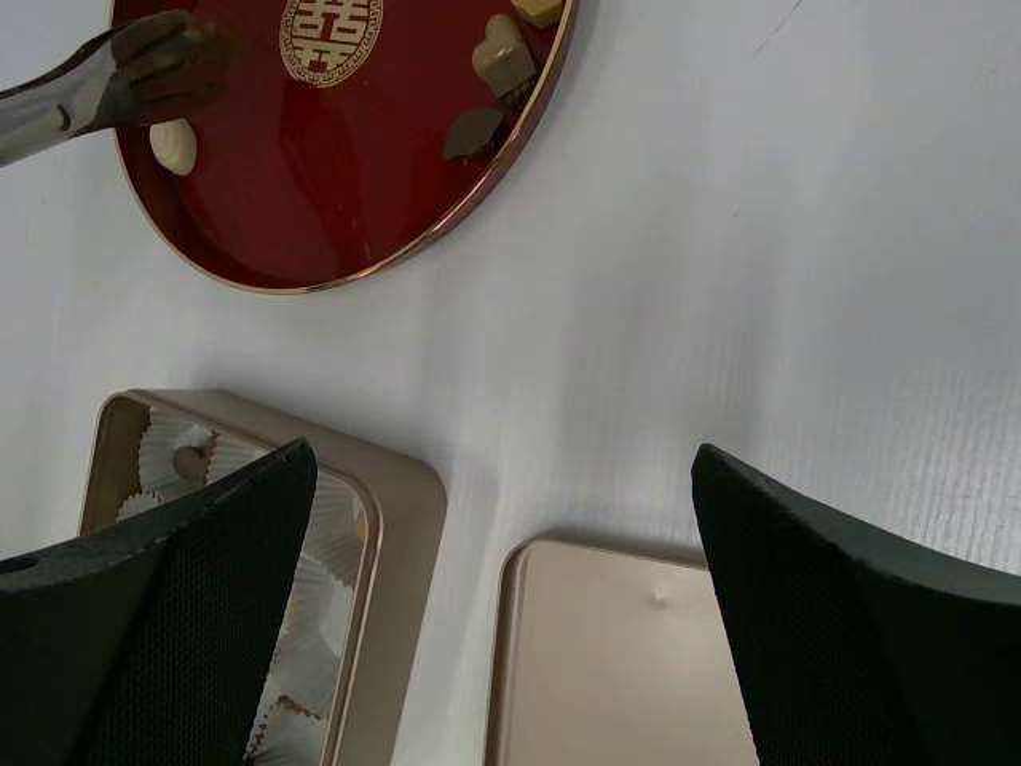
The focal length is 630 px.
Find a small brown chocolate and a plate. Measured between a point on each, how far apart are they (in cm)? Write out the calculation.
Small brown chocolate: at (476, 134), depth ≈ 28.5 cm
Plate: at (321, 184), depth ≈ 33.5 cm
Difference in the image plane ≈ 8.7 cm
Depth difference = 33.5 - 28.5 = 5.0 cm
Distance = √(difference in the image plane² + depth difference²) = √(8.7² + 5.0²) = 10.0 cm
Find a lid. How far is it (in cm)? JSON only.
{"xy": [614, 674], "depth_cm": 26.9}
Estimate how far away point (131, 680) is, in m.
0.079
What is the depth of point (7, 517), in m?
0.455
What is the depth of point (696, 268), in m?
0.260
